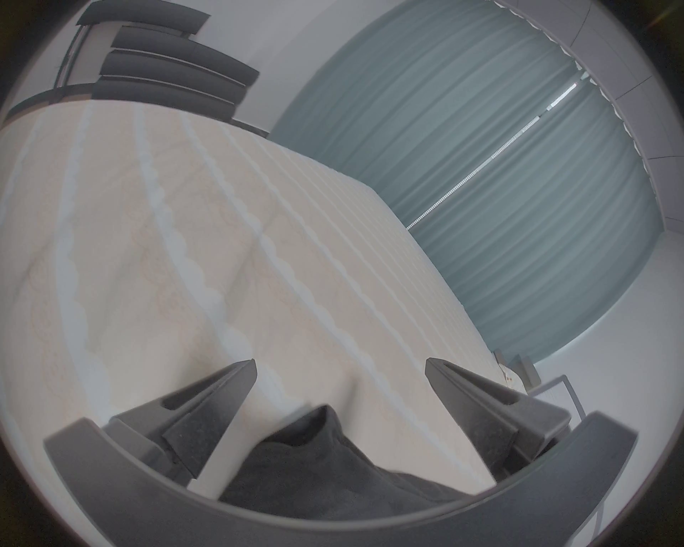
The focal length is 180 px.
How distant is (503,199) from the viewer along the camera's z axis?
0.95 meters

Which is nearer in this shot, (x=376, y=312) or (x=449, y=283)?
(x=376, y=312)

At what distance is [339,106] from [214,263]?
5.974ft

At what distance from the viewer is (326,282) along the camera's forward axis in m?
0.20

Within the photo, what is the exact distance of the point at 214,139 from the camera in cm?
20.5

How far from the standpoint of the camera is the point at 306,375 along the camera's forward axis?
4.61 inches

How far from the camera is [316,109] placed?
133.3 cm

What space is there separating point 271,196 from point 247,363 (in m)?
0.21

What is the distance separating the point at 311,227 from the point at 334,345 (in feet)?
0.53

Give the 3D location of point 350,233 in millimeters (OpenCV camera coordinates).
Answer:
(16, -75, 339)

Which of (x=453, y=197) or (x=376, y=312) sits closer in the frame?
(x=376, y=312)

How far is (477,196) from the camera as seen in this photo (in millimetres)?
1032

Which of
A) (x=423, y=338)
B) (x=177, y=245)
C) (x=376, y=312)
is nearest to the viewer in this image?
(x=177, y=245)

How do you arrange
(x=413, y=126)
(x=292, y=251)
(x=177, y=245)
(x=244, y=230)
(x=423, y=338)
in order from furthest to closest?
1. (x=413, y=126)
2. (x=423, y=338)
3. (x=292, y=251)
4. (x=244, y=230)
5. (x=177, y=245)

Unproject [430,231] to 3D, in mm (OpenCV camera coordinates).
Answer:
(639, -306, 1234)

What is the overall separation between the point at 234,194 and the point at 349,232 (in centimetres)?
20.8

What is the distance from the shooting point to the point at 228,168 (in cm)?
19.1

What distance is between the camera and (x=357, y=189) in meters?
0.69

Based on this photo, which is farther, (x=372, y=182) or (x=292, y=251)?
(x=372, y=182)

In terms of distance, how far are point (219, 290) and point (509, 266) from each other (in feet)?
5.23

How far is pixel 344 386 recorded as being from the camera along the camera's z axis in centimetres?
13.1

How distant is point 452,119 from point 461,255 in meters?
0.99

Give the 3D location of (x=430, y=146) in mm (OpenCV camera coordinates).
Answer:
(629, -902, 1076)
